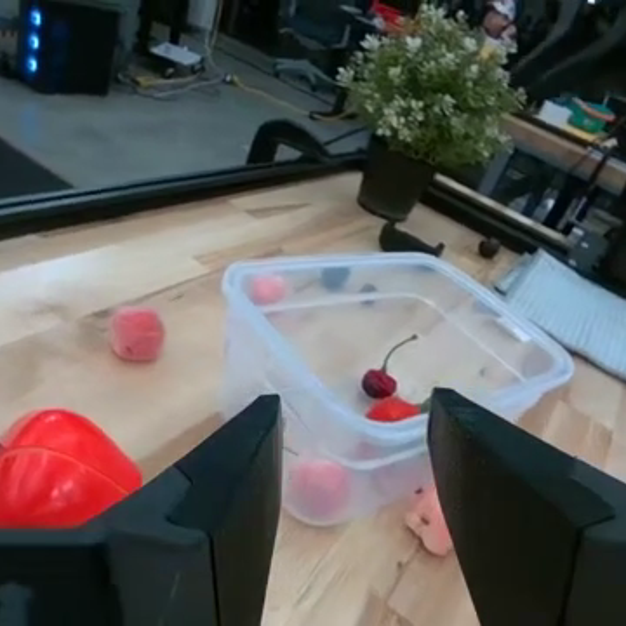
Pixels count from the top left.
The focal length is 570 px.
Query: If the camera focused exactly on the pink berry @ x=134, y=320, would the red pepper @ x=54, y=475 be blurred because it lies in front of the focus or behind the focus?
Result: In front of the focus.
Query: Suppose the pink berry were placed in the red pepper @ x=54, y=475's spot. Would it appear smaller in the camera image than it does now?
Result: No.
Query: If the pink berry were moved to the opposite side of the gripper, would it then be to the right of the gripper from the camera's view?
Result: Yes.
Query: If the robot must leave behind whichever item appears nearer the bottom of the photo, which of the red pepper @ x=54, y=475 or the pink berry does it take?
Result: The pink berry.
